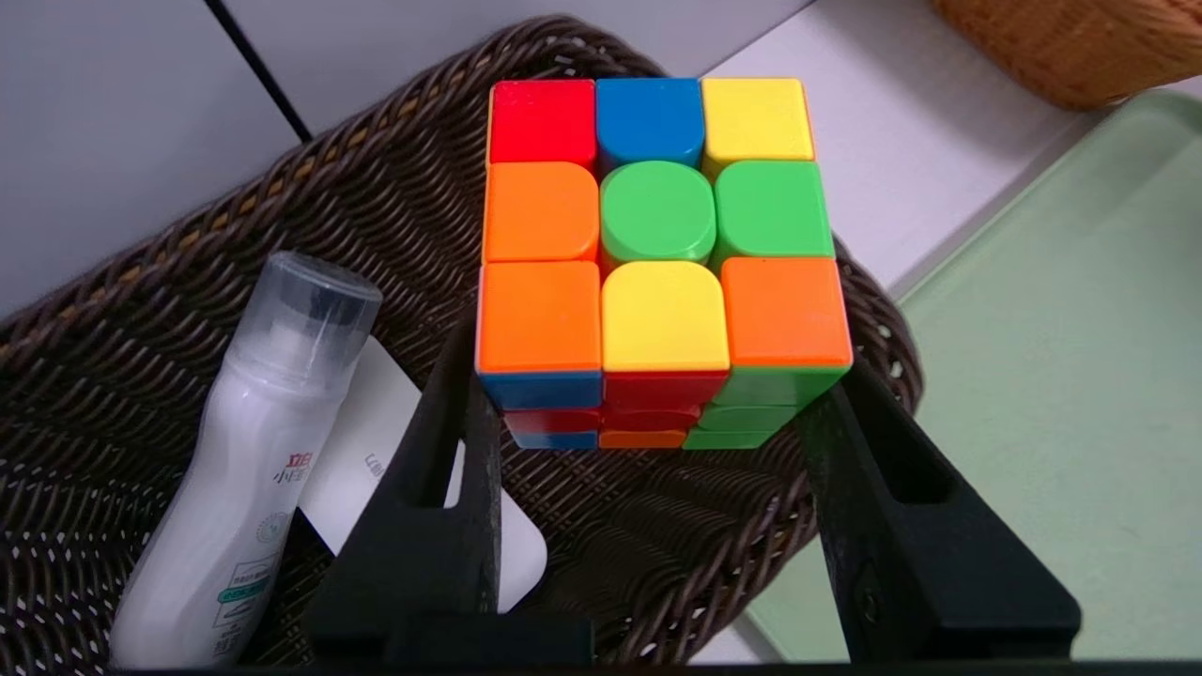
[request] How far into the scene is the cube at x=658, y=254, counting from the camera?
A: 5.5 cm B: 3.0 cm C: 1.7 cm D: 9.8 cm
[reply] D
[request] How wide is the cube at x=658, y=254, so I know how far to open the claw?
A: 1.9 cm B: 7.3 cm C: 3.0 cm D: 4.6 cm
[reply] A
